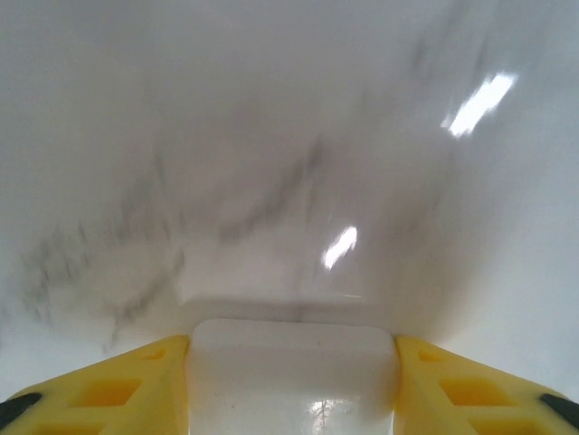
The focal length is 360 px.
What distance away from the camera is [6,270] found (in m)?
0.085

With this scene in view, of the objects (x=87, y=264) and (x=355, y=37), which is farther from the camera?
(x=87, y=264)

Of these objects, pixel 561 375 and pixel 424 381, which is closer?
pixel 424 381

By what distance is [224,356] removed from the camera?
0.081m

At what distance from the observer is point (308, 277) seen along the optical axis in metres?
0.081

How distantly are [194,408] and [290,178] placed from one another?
0.189ft

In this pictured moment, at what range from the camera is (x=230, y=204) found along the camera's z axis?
0.071 m

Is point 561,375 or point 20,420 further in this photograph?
point 561,375

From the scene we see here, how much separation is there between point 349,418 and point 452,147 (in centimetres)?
6.4

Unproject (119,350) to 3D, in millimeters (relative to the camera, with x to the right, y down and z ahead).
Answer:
(-48, 37, 101)

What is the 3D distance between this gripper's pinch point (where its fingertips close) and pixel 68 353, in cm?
6.6

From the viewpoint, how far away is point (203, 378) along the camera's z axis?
0.083m

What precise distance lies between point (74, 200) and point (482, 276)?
0.089 m

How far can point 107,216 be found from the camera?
7.4 centimetres

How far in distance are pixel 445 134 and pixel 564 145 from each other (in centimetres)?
2.1

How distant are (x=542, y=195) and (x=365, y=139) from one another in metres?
0.036

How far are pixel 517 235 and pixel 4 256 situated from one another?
0.113 m

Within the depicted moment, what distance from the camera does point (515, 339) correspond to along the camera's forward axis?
90 millimetres

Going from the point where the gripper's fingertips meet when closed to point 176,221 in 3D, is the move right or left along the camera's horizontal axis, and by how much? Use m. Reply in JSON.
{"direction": "left", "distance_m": 0.024}

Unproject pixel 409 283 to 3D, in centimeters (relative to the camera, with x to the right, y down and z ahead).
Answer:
(2.7, 1.4, 8.1)

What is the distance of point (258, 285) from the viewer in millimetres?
83

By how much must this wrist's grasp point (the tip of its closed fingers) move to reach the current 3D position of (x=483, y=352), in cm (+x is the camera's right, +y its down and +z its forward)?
(5.1, -0.1, 0.0)

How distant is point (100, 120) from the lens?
63 millimetres

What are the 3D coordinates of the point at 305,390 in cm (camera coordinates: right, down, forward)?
(0.4, 3.8, 8.1)
